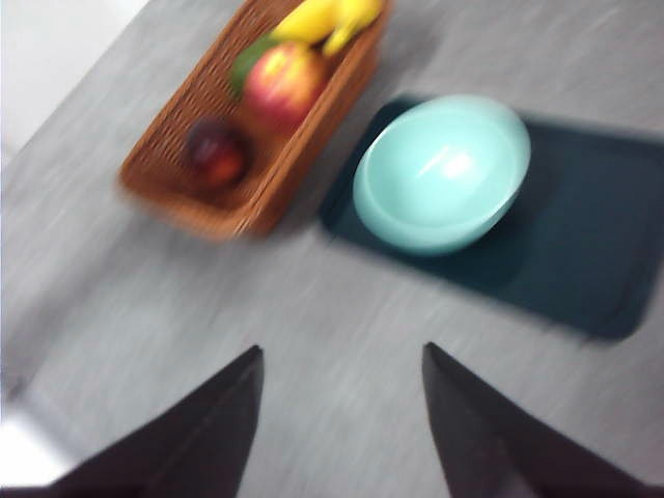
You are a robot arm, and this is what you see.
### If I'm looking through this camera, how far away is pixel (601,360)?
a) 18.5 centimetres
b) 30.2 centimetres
b

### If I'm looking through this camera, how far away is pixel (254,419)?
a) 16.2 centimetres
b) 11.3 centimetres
b

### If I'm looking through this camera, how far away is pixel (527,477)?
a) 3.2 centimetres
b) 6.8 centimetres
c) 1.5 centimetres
b

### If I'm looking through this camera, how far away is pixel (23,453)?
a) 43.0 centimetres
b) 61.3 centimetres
a

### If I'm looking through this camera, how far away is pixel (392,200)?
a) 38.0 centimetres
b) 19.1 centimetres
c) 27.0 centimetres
a

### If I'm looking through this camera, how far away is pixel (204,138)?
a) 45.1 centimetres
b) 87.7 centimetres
a

